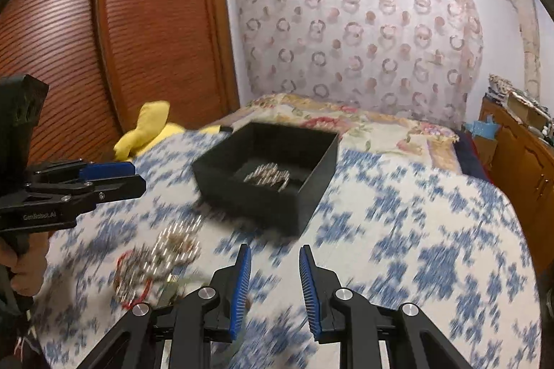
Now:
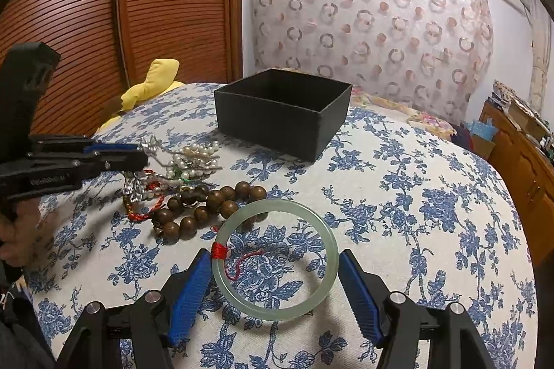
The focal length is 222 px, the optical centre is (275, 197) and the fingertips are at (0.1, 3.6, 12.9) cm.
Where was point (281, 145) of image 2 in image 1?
[264, 220]
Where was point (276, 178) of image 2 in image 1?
[259, 262]
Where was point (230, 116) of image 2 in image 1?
[210, 191]
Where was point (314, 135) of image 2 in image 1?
[294, 215]
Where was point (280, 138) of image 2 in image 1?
[263, 213]
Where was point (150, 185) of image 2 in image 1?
[138, 273]
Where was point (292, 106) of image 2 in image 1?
[267, 188]
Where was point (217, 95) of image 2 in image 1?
[193, 171]
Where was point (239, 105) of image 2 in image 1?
[217, 183]
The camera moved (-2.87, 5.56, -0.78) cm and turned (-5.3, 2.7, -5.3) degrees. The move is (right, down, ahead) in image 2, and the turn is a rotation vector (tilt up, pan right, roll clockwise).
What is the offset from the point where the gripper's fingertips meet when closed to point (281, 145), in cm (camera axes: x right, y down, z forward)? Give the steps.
Match in image 1: (264, 220)
Lens distortion: small
Without the rotation = (264, 220) rotated by (5.3, -2.7, 5.3) degrees = (252, 198)
Shift in y = 198 - 145 = 53 px
Pixels from centre = 198 - 197 = 1 px
Depth = (focal length * move down - pixels from centre * move ahead) / shift = (222 * 5.56 - 1 * (-0.78)) / 53 = (1234.32 - (-0.78)) / 53 = 1235.1 / 53 = 23.3 cm
Right of the camera ≈ 0.7 cm
Down from the camera ≈ -5.6 cm
From the fingertips = (right, down, depth) - fingertips = (0.7, -5.6, 23.3) - (0.1, 3.6, 12.9) = (0.6, -9.2, 10.4) cm
Between the fingers? no
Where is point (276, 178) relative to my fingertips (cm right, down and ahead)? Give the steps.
Match in image 1: (259, 262)
Lens distortion: small
Without the rotation = (259, 262) rotated by (5.3, -2.7, 5.3) degrees = (244, 238)
Shift in y = 238 - 178 = 60 px
Pixels from centre = 238 - 197 = 41 px
Depth = (focal length * move down - pixels from centre * move ahead) / shift = (222 * 5.56 - 41 * (-0.78)) / 60 = (1234.32 - (-31.98)) / 60 = 1266.3 / 60 = 21.1 cm
Right of the camera = (x - centre x) * depth / focal length = (276 - 275) * 21.1 / 222 = 0.1 cm
Down from the camera = (y - centre y) * depth / focal length = (178 - 197) * 21.1 / 222 = -1.8 cm
From the fingertips = (right, down, depth) - fingertips = (0.1, -1.8, 21.1) - (0.1, 3.6, 12.9) = (0.0, -5.4, 8.2) cm
Between the fingers? no
